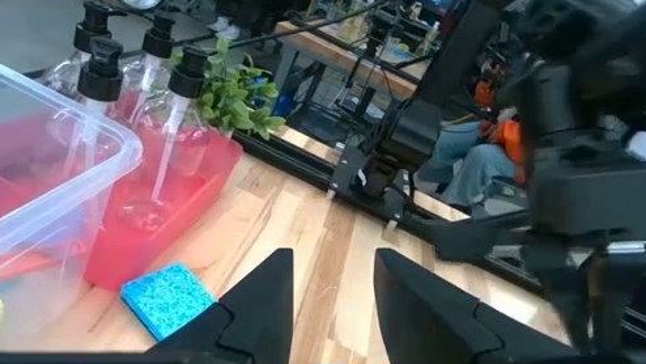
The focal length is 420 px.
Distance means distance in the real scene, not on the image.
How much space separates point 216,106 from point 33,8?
347.7 cm

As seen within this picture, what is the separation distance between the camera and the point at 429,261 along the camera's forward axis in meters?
0.636

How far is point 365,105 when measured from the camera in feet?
10.491

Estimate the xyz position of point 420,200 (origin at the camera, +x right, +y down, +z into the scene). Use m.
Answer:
(0.176, 0.035, 0.781)

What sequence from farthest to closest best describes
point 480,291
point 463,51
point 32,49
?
point 32,49
point 480,291
point 463,51

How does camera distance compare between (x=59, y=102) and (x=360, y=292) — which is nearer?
(x=59, y=102)

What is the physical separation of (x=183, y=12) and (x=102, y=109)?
4.236 metres

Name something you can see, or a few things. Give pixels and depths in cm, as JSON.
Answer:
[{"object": "table", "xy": [322, 238], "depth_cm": 56.5}]

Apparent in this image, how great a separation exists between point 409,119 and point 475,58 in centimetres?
11.2

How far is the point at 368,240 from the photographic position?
61.2 centimetres

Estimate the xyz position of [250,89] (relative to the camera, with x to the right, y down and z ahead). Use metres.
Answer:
(-0.097, -0.122, 0.561)

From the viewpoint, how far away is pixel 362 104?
10.488ft

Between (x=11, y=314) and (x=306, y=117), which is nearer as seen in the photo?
(x=11, y=314)

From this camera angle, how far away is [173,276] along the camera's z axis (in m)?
0.376

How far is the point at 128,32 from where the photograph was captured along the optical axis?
3.397 m

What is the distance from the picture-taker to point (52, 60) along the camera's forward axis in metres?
2.509

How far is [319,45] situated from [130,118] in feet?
4.988

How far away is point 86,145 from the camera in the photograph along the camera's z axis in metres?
0.302
